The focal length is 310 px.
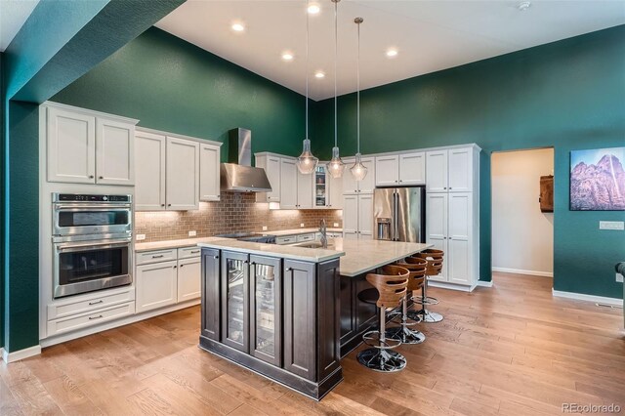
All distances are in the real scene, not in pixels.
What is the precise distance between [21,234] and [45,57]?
1.80 meters

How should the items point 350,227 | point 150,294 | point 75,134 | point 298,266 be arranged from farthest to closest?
point 350,227
point 150,294
point 75,134
point 298,266

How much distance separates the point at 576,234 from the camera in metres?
4.95

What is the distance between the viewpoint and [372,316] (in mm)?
3639

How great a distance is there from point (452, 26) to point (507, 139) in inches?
87.5

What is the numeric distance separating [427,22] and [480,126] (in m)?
2.28

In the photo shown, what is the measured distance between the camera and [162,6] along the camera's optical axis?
1666mm

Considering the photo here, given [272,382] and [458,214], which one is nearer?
[272,382]

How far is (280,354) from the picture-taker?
103 inches

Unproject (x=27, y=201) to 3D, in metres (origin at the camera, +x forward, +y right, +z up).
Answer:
(3.11, -2.81, 0.06)

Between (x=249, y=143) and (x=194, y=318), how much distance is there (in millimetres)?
3148

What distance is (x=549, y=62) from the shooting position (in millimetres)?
5148

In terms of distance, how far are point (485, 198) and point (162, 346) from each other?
560 centimetres

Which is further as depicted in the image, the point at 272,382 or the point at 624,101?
the point at 624,101

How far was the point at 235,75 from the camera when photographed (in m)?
5.85

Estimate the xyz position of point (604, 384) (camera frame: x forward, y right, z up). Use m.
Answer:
(2.57, 2.38, -1.44)

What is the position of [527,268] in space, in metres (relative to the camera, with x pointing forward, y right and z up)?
(6.70, 4.58, -1.28)

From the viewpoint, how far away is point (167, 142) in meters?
4.49

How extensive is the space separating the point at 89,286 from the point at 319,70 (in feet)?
16.7

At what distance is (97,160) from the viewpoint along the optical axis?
11.6 feet

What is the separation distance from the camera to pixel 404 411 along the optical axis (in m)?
2.25

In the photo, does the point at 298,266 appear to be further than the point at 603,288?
No

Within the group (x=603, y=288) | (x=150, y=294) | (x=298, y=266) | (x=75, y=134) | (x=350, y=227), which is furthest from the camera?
(x=350, y=227)
